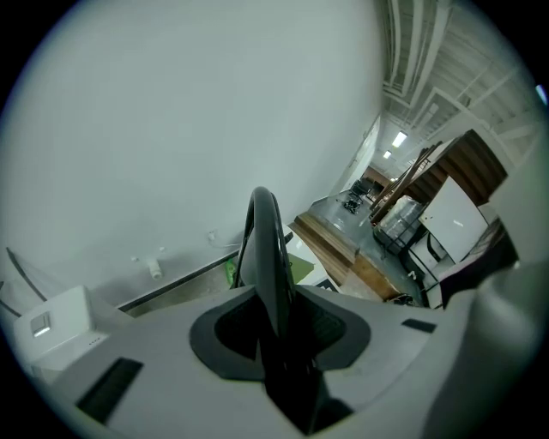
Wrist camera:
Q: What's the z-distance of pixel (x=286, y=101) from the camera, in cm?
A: It's roughly 50.0 centimetres from the lens.
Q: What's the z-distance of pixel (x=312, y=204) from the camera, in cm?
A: It's roughly 217.3 centimetres from the lens.
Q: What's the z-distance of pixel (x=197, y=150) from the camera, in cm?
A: It's roughly 39.7 centimetres from the lens.
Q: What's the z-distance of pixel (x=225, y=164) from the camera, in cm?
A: It's roughly 52.7 centimetres from the lens.
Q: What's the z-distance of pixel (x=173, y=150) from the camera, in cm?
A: It's roughly 33.2 centimetres from the lens.
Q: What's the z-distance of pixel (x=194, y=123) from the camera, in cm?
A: It's roughly 32.3 centimetres from the lens.
